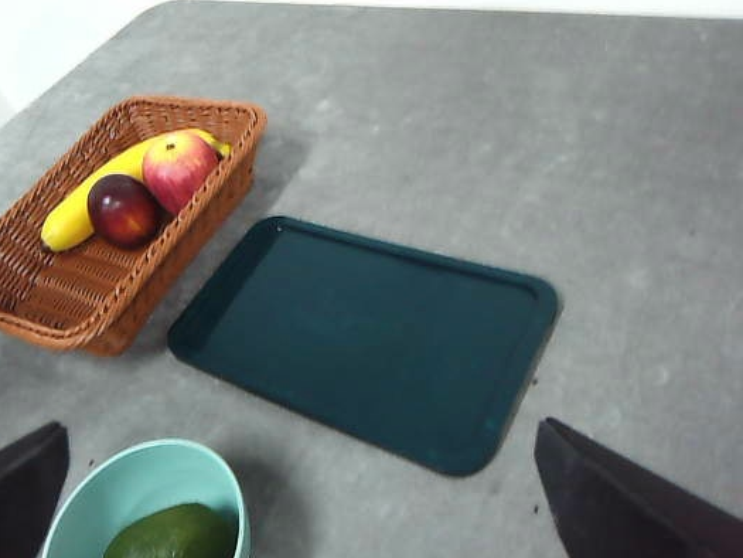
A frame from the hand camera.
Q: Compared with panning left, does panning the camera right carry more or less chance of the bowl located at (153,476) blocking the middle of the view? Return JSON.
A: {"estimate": "less"}
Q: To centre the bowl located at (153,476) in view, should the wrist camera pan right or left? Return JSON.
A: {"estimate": "left"}
